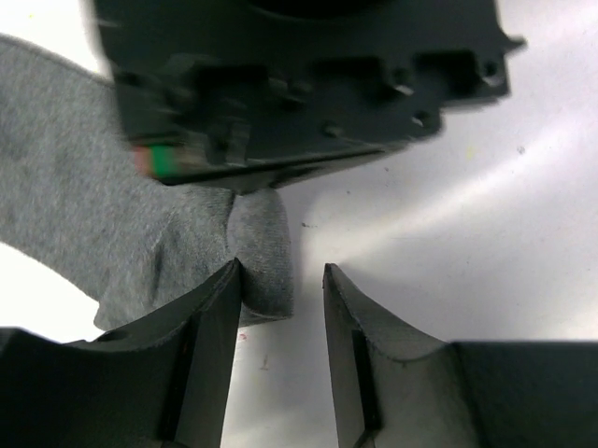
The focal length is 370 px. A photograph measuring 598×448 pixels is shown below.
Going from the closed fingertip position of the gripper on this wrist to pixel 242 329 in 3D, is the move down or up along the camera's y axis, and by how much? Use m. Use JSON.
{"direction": "down", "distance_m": 0.028}

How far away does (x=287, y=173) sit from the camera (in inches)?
3.51

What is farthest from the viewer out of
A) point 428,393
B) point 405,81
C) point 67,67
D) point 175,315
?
point 67,67

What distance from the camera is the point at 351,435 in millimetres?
76

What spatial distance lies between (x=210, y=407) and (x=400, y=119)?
82 millimetres

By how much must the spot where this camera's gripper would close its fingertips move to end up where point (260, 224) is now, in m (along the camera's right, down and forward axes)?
(-0.010, -0.018, 0.003)

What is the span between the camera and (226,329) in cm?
10.8

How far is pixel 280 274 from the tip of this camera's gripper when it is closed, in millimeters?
4

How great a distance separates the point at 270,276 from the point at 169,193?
2.43 inches

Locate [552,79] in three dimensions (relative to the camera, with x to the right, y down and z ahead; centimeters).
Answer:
(11.6, -6.7, 16.5)

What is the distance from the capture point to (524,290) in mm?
157

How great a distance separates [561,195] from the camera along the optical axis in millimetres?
160

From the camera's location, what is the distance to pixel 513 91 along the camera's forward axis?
0.165m

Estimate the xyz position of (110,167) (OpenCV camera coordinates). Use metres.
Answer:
(-0.088, -0.028, 0.170)

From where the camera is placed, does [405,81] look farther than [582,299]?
No

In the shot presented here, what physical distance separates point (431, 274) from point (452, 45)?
0.111m

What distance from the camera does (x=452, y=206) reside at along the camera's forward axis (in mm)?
162

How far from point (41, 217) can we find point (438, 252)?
18.4 cm

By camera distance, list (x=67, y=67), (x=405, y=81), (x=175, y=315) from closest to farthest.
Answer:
(x=405, y=81) < (x=175, y=315) < (x=67, y=67)

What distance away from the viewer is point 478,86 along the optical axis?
7.3 centimetres

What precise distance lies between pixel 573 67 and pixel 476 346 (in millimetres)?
190

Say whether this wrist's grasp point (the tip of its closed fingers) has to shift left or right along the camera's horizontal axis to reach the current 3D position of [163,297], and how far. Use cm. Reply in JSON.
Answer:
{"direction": "left", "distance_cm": 5.3}

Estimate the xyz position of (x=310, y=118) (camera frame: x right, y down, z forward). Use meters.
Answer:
(0.002, -0.020, 0.067)

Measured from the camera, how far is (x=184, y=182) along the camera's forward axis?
7.5 cm

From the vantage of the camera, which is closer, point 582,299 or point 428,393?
point 428,393

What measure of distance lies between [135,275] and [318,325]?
8.3cm
